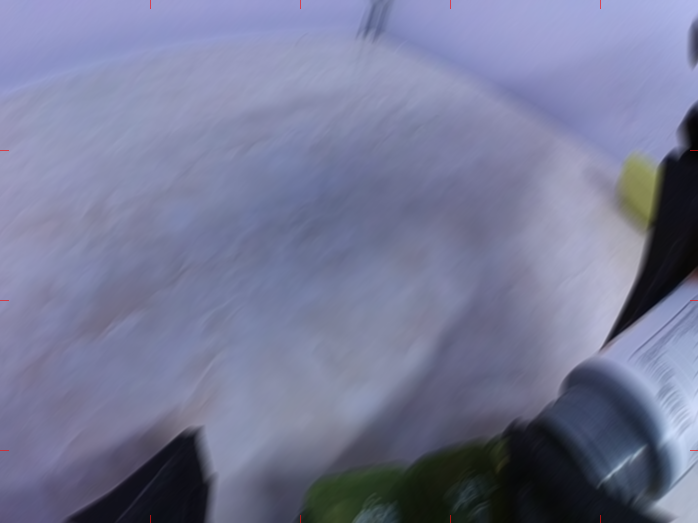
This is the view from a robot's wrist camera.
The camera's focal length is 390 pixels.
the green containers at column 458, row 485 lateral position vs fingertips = 3 cm right.
